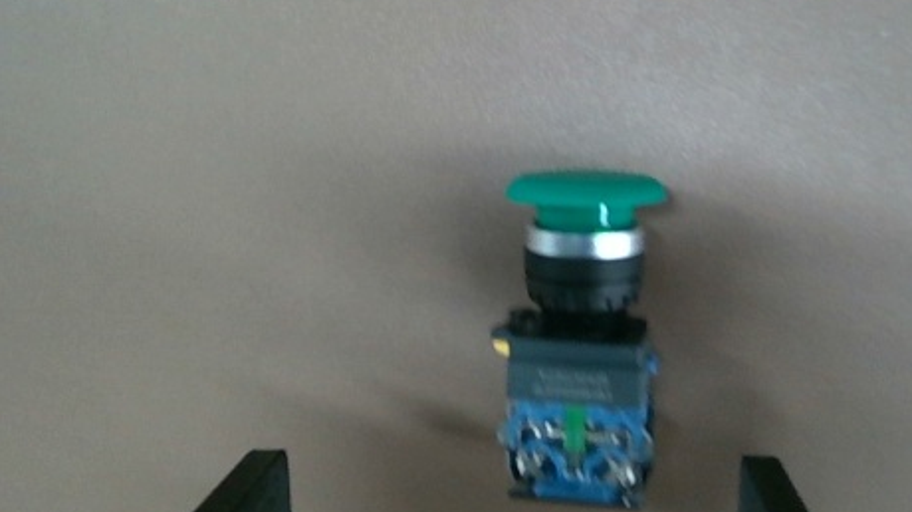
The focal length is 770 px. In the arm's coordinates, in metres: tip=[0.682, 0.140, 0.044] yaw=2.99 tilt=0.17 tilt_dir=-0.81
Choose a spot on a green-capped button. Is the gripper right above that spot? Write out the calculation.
Green-capped button: pixel (577, 201)
Spot straight below the gripper: (533, 451)
Error right in the image: about 0.011 m
Error up in the image: about 0.058 m
Image right, in the arm's axes = (cos(yaw), sin(yaw)) = (cos(2.99), sin(2.99)) = (-0.989, 0.151)
Image up, in the arm's axes = (-sin(yaw), cos(yaw)) = (-0.151, -0.989)
Move = error right * image right + error up * image up = 0.011 * (-0.989, 0.151) + 0.058 * (-0.151, -0.989) = (-0.020, -0.056) m
Goal = tip + move = (0.682, 0.140) + (-0.020, -0.056) = (0.662, 0.084) m
Distance to move = sqrt((-0.020)^2 + (-0.056)^2) = 0.059 m
Lined up (within 0.02 m)? 0.059 >= 0.02, so no
